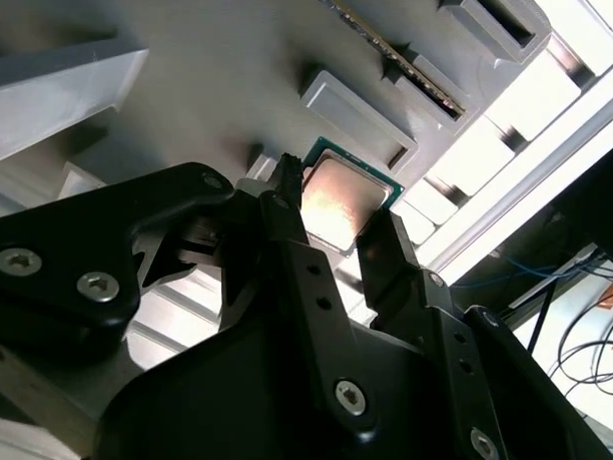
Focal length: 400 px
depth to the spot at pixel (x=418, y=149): 18.7cm
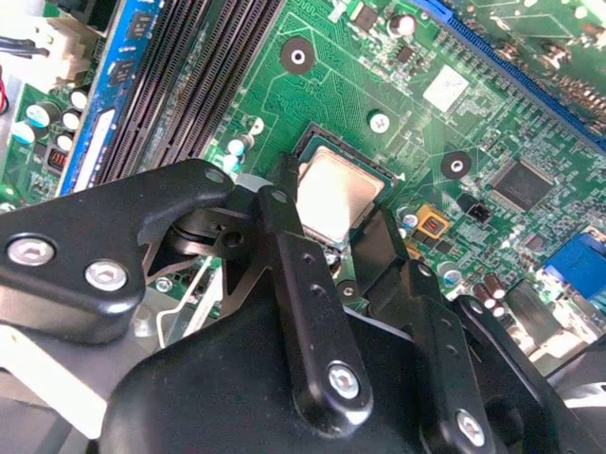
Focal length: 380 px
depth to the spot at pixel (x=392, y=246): 13.4cm
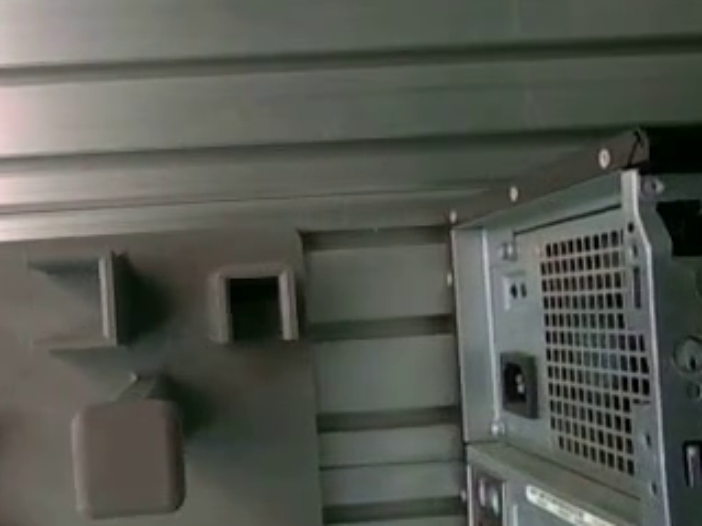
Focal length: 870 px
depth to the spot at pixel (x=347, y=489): 38.1cm
